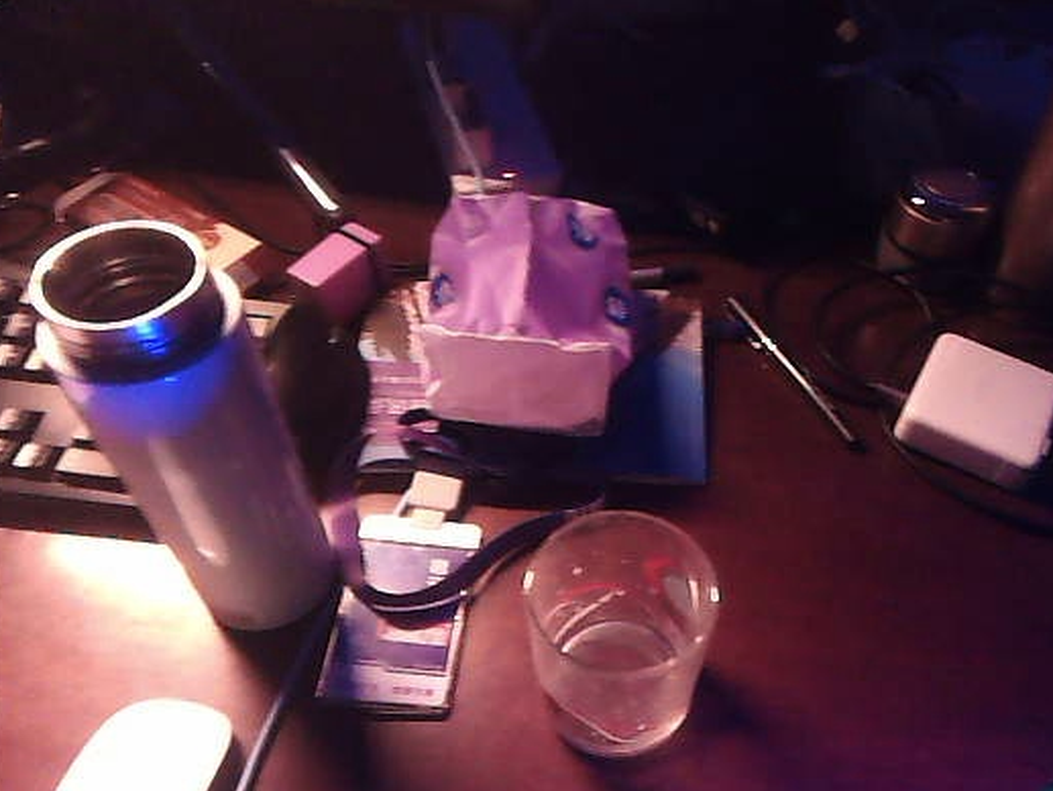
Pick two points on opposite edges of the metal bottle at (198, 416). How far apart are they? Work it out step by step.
True size ~ 6.3 cm
Opposite edges: (117, 468), (265, 375)
Size in the image = sqrt((265 - 117)**2 + (468 - 375)**2) = 175 px
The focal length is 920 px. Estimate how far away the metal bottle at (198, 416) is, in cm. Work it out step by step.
Distance from the camera = focal length * true size / size in the image = 920 * 6.3 / 175 = 33.1 cm
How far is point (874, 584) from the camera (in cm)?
49.3
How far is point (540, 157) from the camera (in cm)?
65.6
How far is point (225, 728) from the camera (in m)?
0.417
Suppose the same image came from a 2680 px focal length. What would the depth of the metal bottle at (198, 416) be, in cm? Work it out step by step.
Distance from the camera = focal length * true size / size in the image = 2680 * 6.3 / 175 = 96.5 cm
